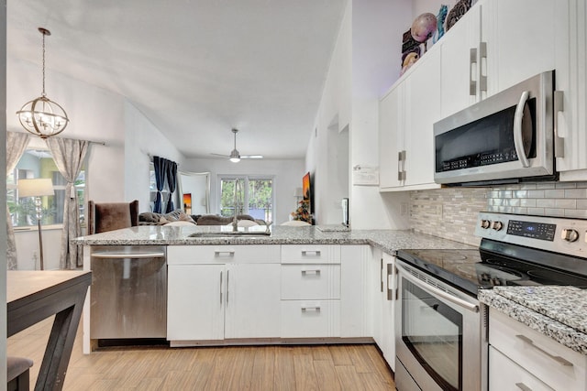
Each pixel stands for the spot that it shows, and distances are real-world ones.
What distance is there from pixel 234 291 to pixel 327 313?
0.69 meters

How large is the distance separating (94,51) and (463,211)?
4396 mm

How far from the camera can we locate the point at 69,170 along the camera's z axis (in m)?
4.83

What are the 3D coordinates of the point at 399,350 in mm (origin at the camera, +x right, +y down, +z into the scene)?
(582, 852, 1629)

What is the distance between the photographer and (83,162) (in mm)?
5000

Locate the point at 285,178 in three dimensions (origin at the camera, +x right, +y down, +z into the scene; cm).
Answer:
(-26, -58, 992)

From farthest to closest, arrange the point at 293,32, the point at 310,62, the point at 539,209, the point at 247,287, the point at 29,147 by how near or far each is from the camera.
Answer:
the point at 29,147 > the point at 310,62 > the point at 293,32 > the point at 247,287 > the point at 539,209

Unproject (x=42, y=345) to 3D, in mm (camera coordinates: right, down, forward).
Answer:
(-1906, 1143, 2252)

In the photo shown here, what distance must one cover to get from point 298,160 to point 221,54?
258 inches

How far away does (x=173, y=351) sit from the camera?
2.12m

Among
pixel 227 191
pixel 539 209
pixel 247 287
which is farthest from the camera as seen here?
pixel 227 191

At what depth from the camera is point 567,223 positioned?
108 centimetres

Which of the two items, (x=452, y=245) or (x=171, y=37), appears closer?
(x=452, y=245)

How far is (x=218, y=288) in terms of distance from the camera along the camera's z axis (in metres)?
2.11

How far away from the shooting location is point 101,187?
5.00m

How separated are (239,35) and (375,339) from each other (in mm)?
3086

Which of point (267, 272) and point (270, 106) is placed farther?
point (270, 106)

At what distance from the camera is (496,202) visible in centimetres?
156

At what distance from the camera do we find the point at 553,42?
0.98 meters

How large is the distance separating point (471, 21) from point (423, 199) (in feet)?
4.48

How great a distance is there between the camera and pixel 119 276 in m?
2.06

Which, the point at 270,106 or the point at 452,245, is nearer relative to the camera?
the point at 452,245

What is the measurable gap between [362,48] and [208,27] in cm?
155
